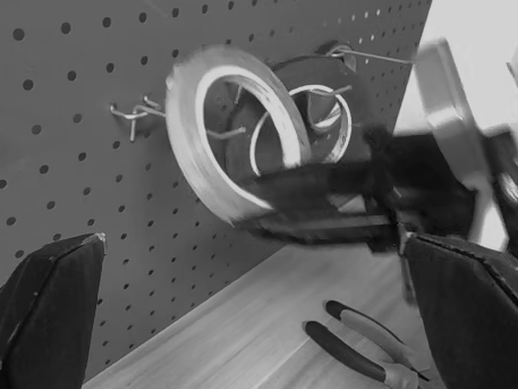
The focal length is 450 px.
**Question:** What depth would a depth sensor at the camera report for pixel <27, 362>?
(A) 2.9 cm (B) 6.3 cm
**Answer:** (B) 6.3 cm

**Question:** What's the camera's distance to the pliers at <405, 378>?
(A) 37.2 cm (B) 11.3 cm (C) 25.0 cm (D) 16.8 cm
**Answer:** (A) 37.2 cm

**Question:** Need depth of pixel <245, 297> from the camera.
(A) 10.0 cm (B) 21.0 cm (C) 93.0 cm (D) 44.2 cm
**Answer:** (D) 44.2 cm

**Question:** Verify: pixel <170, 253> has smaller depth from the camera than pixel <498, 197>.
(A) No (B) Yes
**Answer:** (A) No

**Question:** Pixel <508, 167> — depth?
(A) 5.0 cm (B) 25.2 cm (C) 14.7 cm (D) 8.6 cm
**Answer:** (C) 14.7 cm

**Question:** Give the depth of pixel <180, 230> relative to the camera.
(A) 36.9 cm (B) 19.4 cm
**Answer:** (A) 36.9 cm

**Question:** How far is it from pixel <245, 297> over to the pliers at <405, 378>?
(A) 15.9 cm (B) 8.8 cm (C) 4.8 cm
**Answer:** (A) 15.9 cm

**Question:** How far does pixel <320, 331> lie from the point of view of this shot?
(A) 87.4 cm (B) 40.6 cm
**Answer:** (B) 40.6 cm

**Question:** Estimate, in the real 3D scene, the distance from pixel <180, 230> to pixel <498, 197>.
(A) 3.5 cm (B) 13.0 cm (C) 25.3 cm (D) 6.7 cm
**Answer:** (C) 25.3 cm

